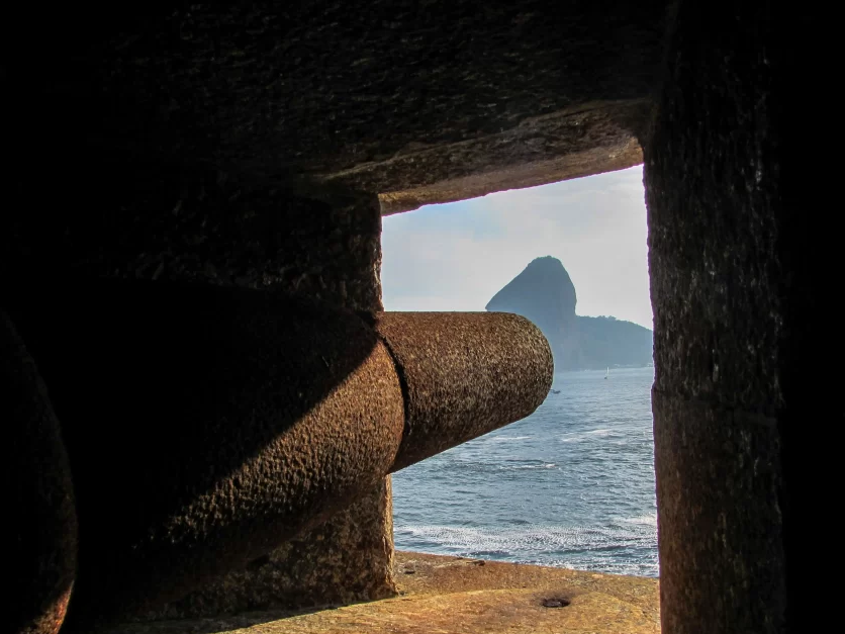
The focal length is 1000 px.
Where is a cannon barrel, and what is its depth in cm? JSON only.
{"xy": [249, 419], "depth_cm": 193.1}
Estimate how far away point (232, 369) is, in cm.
193.6
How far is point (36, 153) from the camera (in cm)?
218.3
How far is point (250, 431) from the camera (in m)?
1.931
